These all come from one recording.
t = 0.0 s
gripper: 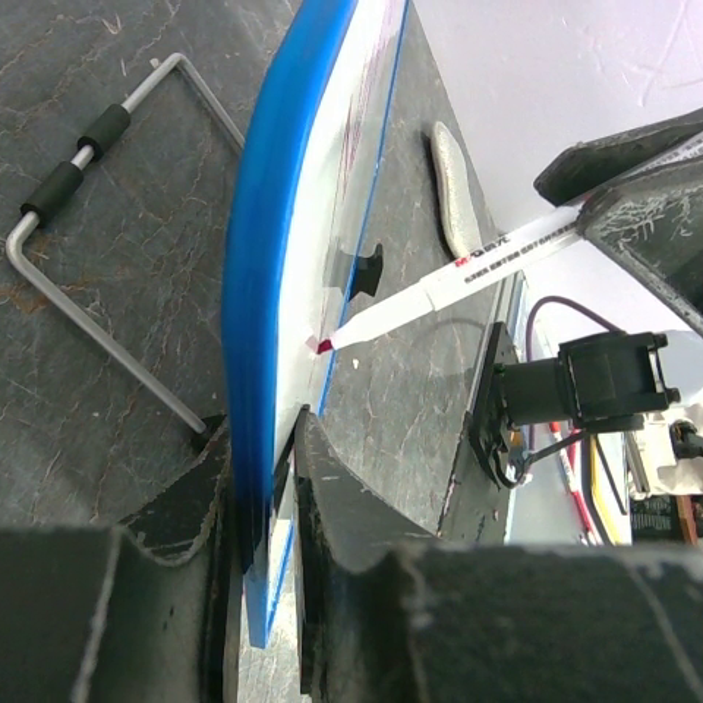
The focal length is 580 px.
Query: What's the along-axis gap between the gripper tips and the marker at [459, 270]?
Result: Around 0.03 m
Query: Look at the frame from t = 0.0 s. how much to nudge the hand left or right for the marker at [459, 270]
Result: Right by 0.05 m
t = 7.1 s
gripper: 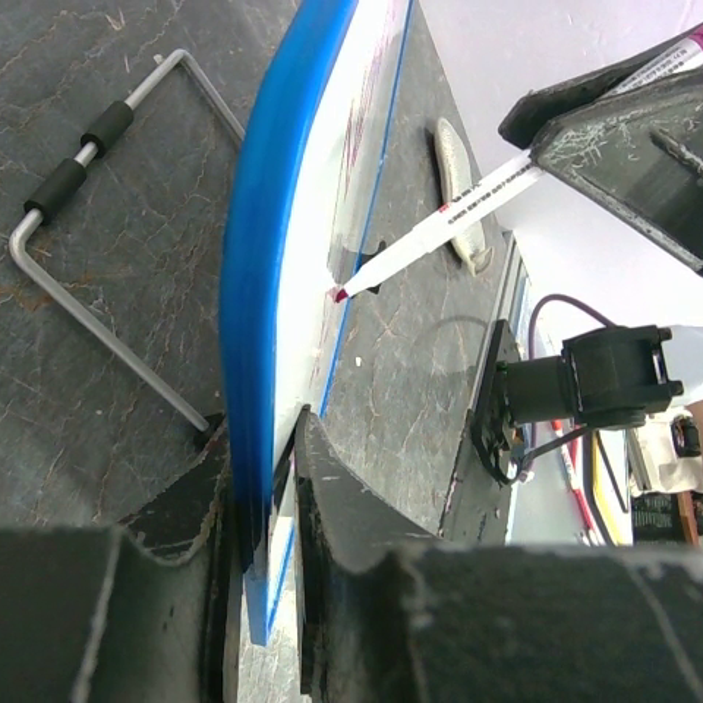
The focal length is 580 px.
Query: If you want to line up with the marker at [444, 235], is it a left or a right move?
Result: Right
